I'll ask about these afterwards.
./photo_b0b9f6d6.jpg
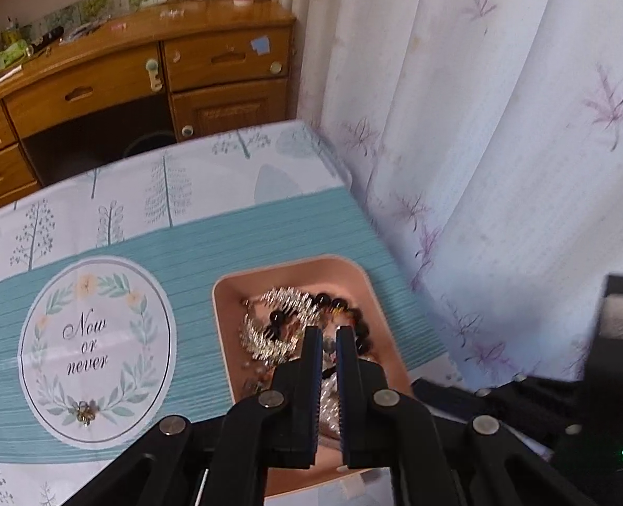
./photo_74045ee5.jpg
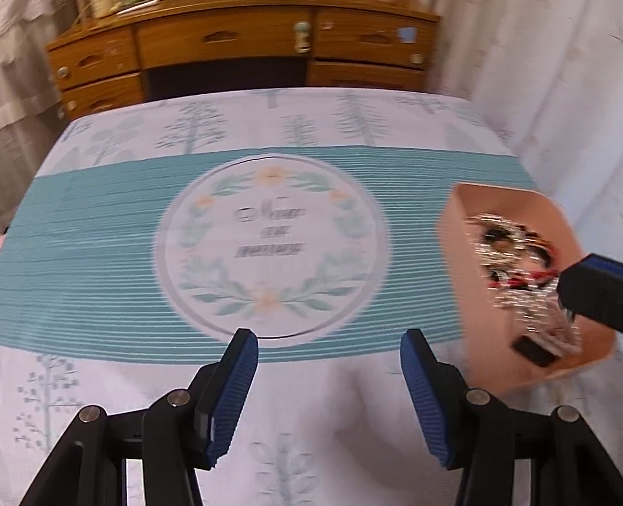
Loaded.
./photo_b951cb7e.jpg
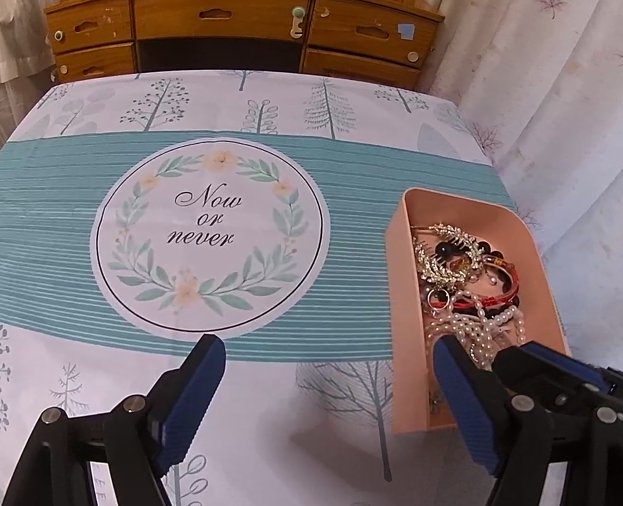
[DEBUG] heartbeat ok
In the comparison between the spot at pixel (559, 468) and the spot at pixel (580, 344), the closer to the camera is the spot at pixel (559, 468).
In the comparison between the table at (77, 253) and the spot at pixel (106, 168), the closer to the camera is the table at (77, 253).
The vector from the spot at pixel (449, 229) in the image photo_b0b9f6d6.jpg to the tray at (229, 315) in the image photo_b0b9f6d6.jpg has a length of 29.1 cm.
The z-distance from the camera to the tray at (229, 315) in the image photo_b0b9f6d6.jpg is 27.1 cm.
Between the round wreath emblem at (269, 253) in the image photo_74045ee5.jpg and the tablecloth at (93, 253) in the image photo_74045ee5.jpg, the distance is 17.4 cm.
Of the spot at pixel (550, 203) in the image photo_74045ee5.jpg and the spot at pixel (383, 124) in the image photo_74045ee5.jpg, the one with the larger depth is the spot at pixel (383, 124) in the image photo_74045ee5.jpg.
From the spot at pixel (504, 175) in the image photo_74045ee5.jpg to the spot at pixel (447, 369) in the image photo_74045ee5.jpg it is 35.8 cm.
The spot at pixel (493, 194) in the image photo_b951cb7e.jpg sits 33.7 cm from the camera.
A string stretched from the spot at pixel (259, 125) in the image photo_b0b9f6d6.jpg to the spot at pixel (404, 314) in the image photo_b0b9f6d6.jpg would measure 81.5 cm.
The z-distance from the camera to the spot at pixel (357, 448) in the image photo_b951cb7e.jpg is 17.8 cm.
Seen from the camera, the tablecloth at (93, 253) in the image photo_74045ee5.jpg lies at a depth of 25.6 cm.
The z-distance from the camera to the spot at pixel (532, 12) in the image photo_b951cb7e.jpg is 35.5 cm.
